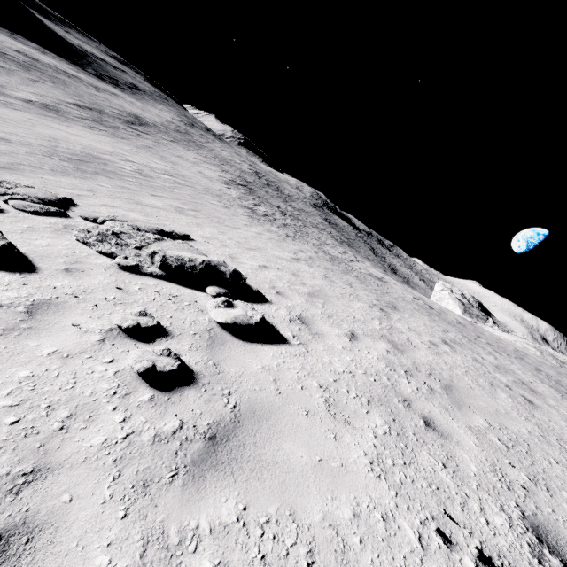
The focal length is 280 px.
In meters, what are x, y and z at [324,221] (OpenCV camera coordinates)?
(9.75, -14.58, 67.12)

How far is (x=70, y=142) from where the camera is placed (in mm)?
20125

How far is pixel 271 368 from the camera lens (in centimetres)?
389

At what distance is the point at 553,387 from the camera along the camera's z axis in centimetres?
860

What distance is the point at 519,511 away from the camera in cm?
288

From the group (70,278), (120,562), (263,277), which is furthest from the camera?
(263,277)

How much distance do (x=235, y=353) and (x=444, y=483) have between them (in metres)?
2.76

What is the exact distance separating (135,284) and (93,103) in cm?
4937

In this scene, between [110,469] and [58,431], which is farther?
[58,431]

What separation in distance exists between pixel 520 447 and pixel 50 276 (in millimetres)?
7363

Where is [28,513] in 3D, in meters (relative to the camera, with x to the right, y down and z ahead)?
(-1.52, 1.37, 1.69)

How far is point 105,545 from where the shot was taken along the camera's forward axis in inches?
65.4

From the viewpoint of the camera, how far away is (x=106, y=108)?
41.4 metres

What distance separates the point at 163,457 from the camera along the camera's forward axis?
2.26 meters

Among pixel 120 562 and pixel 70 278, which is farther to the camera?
pixel 70 278

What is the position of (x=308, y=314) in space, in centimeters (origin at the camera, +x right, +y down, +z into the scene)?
(56, 70, 627)

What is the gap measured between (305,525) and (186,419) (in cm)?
132

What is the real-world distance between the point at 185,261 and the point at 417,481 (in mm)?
4971

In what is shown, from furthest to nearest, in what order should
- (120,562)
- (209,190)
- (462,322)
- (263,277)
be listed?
(209,190) → (462,322) → (263,277) → (120,562)

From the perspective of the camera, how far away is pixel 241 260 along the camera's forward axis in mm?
8953

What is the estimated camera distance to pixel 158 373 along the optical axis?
2.98 m

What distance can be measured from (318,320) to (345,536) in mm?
4178
